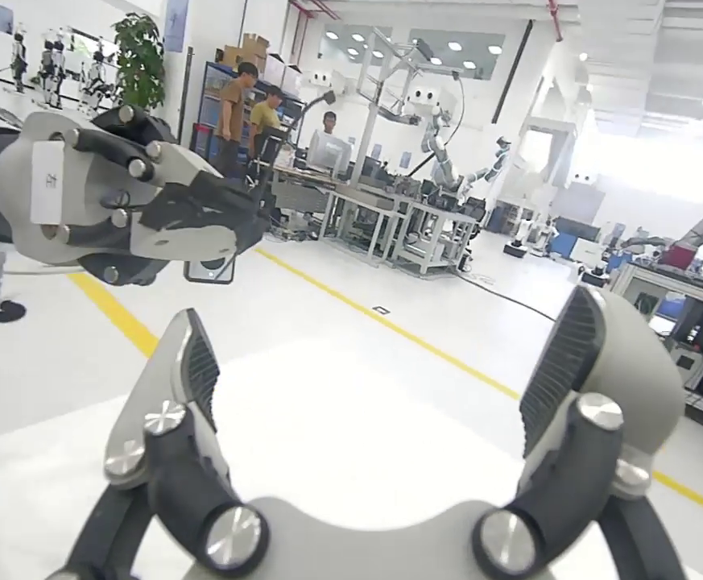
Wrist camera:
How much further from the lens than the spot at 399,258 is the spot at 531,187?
about 1.63 m
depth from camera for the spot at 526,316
about 3.89 m
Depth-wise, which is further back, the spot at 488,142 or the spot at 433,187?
the spot at 488,142
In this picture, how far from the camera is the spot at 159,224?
about 0.15 m
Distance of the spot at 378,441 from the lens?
about 0.50 m
